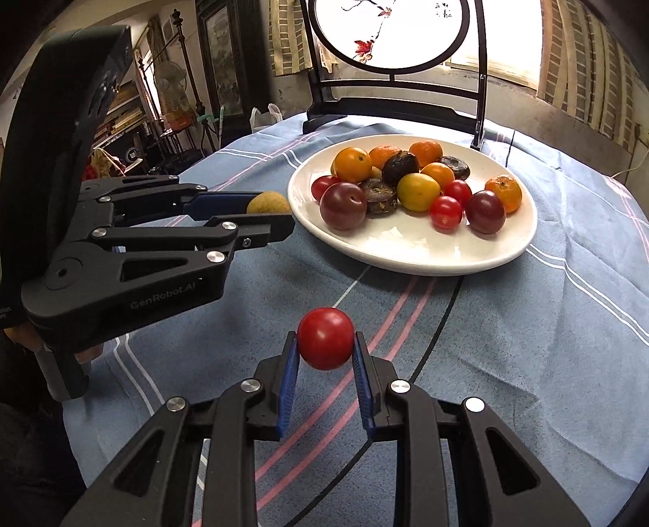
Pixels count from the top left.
camera range to pixel (197, 418)	0.062 metres.
camera range to pixel (399, 203)	0.235 metres.
which nearer pixel (350, 268) vs pixel (232, 196)	Pixel (232, 196).
pixel (410, 362) depth	0.141 metres.
